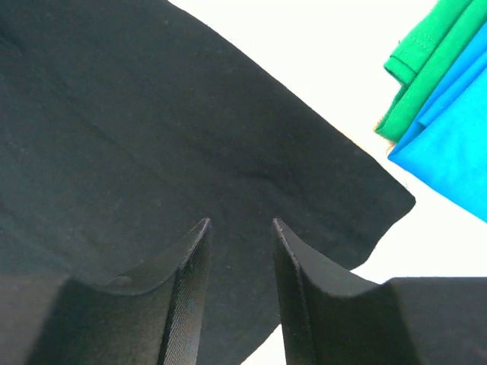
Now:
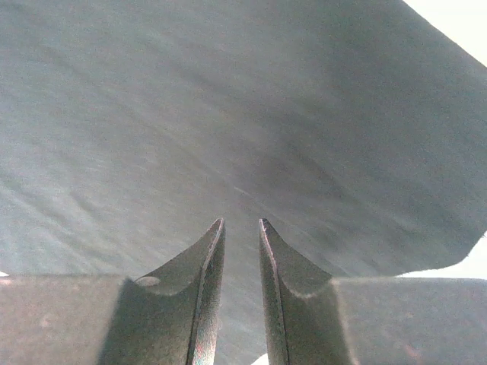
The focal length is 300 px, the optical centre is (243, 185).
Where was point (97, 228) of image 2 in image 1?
[100, 261]
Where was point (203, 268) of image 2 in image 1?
on the gripper
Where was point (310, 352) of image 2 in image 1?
on the gripper
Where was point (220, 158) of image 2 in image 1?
[209, 199]
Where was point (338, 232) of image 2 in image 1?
hidden
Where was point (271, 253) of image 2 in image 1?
on the gripper
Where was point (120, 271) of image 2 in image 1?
hidden
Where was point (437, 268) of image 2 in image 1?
[353, 268]
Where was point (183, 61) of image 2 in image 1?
[189, 137]
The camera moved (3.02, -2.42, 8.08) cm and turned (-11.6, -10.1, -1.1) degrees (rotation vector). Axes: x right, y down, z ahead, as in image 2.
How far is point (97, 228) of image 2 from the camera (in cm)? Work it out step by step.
Match in image 1: (100, 261)
Lens distortion: small
With the camera's turn undone = (100, 261) rotated by (11.6, 10.1, 1.1) degrees = (163, 194)
Shift in x = 163 - 97 = 66 px
Pixels from centre = 163 - 243 = -80 px
Depth = (focal length * move right - pixels from centre * move ahead) / shift = (300 * 3.02 - (-80) * 8.08) / 66 = (906 - (-646.4)) / 66 = 1552.4 / 66 = 23.5 cm
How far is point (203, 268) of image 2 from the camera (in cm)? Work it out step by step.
Match in image 1: it moves with the camera, so can't triangulate
Estimated depth ≈ 8.7 cm
